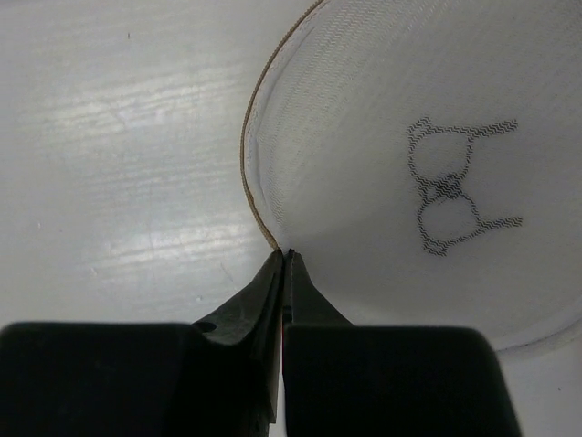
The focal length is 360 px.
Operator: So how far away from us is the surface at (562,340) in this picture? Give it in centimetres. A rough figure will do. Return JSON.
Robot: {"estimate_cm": 15}
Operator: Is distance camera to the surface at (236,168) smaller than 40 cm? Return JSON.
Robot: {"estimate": true}
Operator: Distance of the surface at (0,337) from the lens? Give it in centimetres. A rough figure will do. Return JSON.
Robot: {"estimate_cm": 3}
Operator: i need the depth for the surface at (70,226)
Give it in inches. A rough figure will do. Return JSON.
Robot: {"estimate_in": 6}
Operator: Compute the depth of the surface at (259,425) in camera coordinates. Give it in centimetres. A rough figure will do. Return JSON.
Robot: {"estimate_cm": 8}
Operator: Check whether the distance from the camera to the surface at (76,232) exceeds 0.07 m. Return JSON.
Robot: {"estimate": true}
